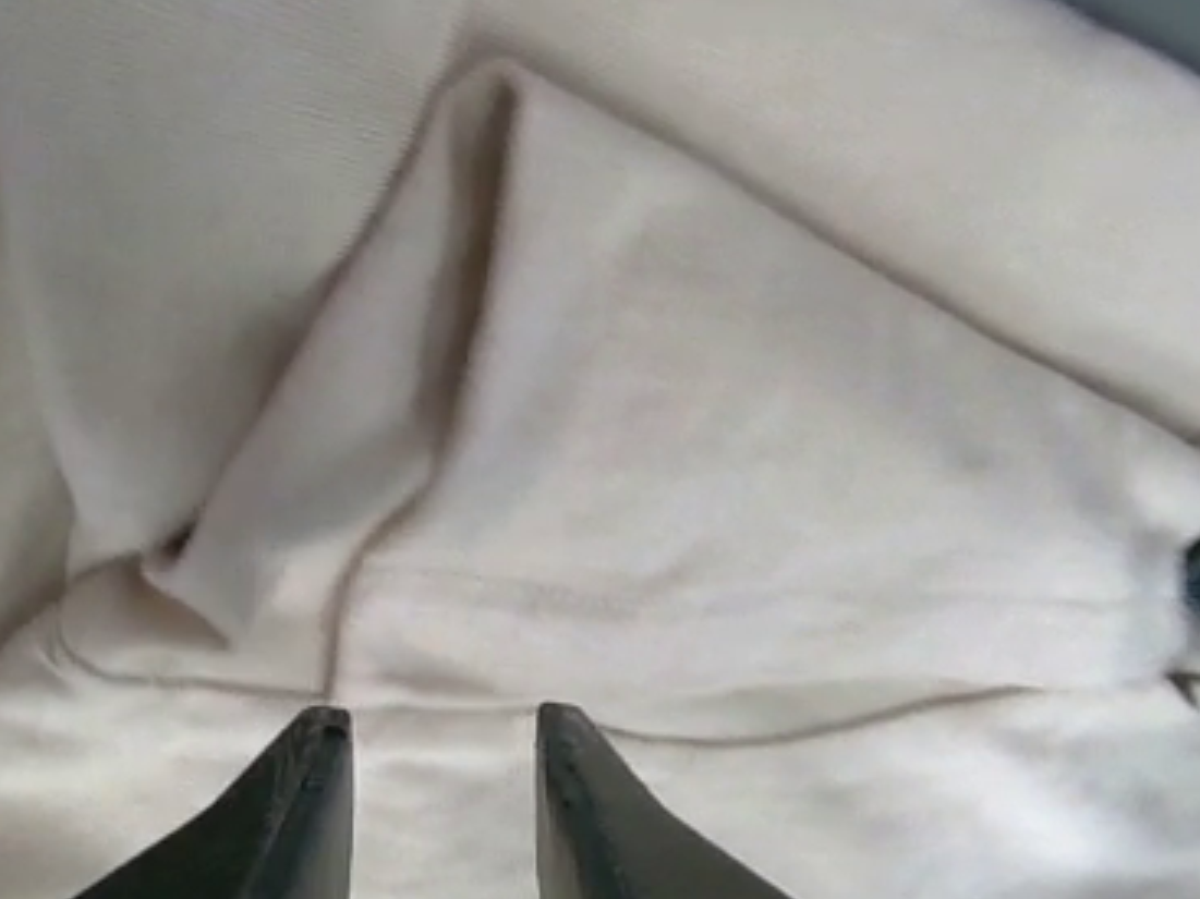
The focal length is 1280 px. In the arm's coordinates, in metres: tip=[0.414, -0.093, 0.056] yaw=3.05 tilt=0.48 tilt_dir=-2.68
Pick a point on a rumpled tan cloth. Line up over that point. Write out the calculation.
Rumpled tan cloth: pixel (678, 439)
Spot straight below the gripper: (363, 615)
Offset right in the picture ~ 0.041 m
Offset up in the picture ~ 0.020 m
Picture right, in the arm's axes = (cos(yaw), sin(yaw)) = (cos(3.05), sin(3.05)) = (-0.996, 0.091)
Picture up, in the arm's axes = (-sin(yaw), cos(yaw)) = (-0.091, -0.996)
Move = offset right * picture right + offset up * picture up = 0.041 * (-0.996, 0.091) + 0.020 * (-0.091, -0.996) = (-0.043, -0.016) m
Target = tip + move = (0.414, -0.093) + (-0.043, -0.016) = (0.371, -0.109) m
Length of the move = sqrt((-0.043)**2 + (-0.016)**2) = 0.046 m
Lined up already (within 0.02 m)? 0.046 >= 0.02, so no
